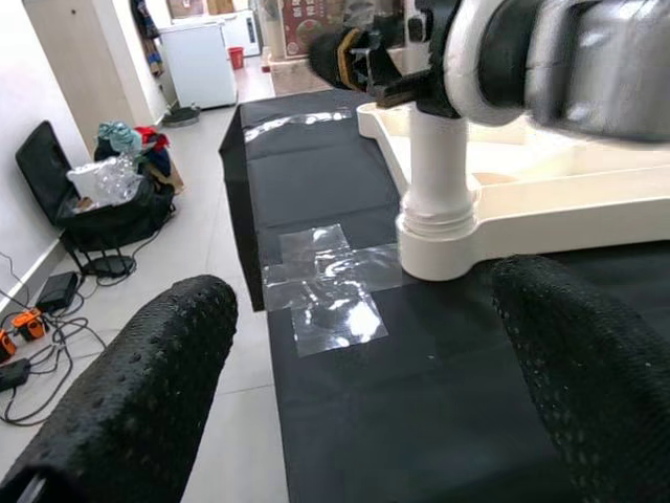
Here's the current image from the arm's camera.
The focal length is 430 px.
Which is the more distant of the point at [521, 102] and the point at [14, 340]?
The point at [14, 340]
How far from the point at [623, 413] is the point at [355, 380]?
197mm
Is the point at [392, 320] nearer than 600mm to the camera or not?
Yes
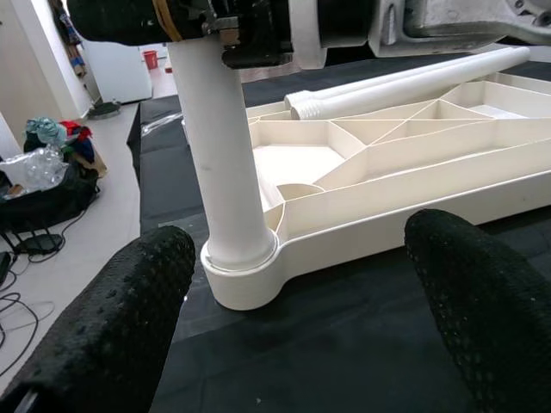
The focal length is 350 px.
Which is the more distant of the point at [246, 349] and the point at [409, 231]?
The point at [246, 349]
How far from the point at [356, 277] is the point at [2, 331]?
1401mm
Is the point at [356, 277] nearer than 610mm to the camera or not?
Yes
